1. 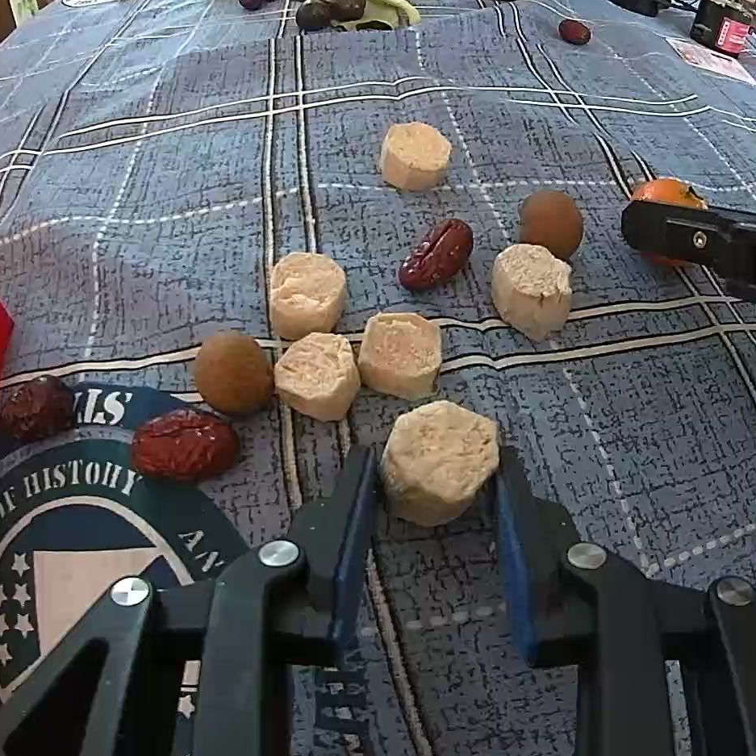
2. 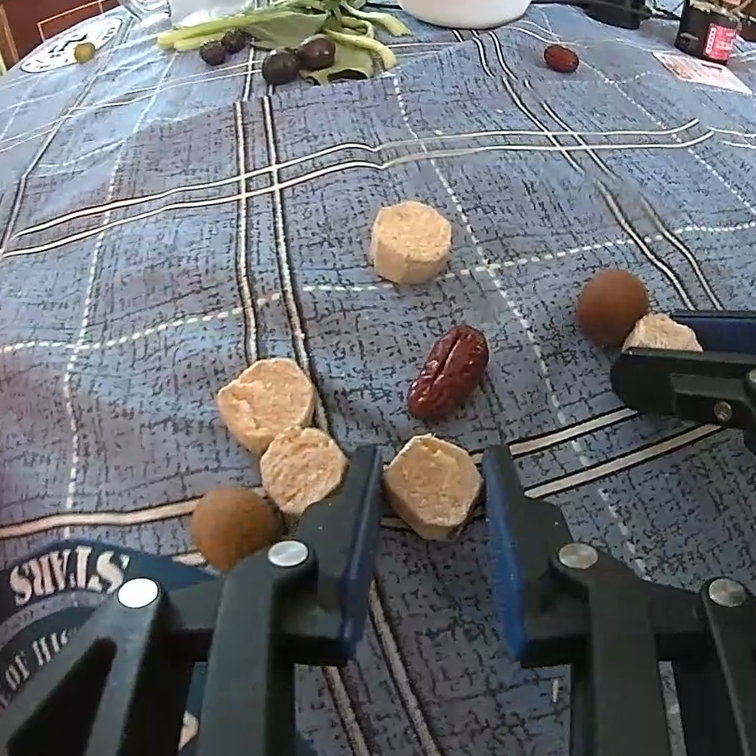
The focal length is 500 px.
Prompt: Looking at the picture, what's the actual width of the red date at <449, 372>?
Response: 1.6 centimetres

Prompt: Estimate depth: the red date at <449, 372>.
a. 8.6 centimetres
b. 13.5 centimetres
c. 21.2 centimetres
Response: b

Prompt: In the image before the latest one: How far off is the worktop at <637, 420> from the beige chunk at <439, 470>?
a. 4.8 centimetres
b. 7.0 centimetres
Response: b

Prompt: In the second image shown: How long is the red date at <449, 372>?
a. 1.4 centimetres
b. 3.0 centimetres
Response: b

